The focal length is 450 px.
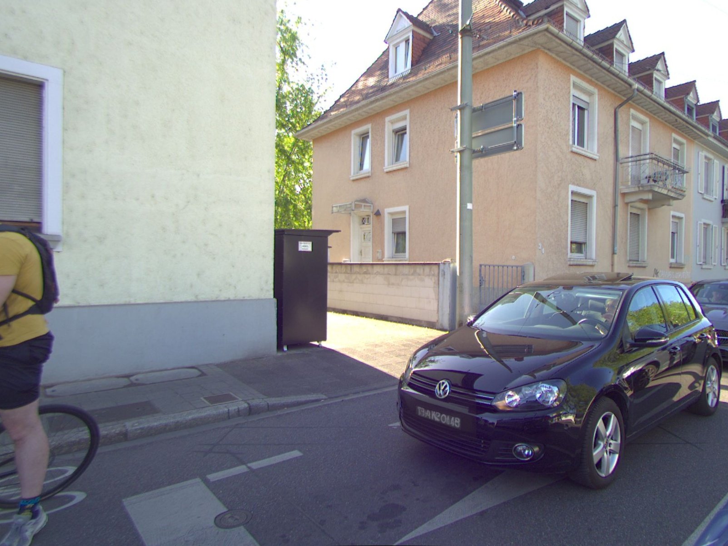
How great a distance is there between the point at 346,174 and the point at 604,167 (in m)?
9.75

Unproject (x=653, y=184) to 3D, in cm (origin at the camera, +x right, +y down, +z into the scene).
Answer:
(945, -279, 1428)

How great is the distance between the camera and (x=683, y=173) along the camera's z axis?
19.0 meters

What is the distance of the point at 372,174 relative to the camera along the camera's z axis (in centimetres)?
1749

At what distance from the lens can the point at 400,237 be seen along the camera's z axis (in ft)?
55.5

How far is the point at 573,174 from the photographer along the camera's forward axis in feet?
42.6

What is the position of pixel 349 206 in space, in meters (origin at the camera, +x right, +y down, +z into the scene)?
(-0.59, -2.62, 18.57)

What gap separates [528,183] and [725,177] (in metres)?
17.5

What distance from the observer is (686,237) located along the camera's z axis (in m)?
18.9

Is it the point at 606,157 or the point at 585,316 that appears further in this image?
the point at 606,157

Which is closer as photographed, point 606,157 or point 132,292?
point 132,292

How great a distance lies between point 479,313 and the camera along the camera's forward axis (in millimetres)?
4676

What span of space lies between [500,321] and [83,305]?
4.98 m

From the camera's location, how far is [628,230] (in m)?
15.3

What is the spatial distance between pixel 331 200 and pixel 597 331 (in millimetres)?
16162

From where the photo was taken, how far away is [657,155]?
660 inches

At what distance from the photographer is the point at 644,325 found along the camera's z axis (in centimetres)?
427

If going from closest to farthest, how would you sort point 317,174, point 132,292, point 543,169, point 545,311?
point 545,311
point 132,292
point 543,169
point 317,174

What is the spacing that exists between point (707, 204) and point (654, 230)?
21.7 feet

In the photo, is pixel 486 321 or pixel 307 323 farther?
pixel 307 323

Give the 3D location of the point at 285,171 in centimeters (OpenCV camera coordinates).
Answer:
(-518, -646, 3021)

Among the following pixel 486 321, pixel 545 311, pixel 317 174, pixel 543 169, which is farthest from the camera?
pixel 317 174

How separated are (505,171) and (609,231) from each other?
4.61m
